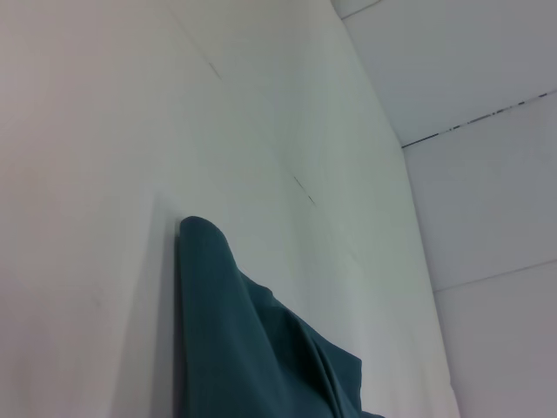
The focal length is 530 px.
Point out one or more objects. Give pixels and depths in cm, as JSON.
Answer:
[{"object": "shirt", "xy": [227, 331], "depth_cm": 26.1}]

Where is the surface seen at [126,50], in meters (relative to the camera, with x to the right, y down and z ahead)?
(-0.082, -0.092, 0.302)

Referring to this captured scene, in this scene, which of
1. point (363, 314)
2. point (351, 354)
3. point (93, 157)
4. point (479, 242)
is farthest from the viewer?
point (479, 242)

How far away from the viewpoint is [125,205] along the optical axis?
0.257m

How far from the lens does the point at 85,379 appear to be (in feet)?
0.670

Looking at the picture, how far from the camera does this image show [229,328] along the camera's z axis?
0.263 metres

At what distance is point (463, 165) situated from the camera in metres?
1.155

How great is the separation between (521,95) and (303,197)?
2.740 ft

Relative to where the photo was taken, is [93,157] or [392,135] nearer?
[93,157]

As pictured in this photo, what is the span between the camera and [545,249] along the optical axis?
3.222 ft

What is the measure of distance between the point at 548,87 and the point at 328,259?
852 millimetres

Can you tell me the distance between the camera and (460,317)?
3.270 feet

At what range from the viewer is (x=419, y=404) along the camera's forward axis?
66.9cm

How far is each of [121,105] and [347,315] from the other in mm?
323

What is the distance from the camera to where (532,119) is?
1122 millimetres

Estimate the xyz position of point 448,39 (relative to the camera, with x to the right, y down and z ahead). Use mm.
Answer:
(337, -333, 1028)

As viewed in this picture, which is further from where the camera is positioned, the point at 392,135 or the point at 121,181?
the point at 392,135

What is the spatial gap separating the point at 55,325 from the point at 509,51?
3.517ft
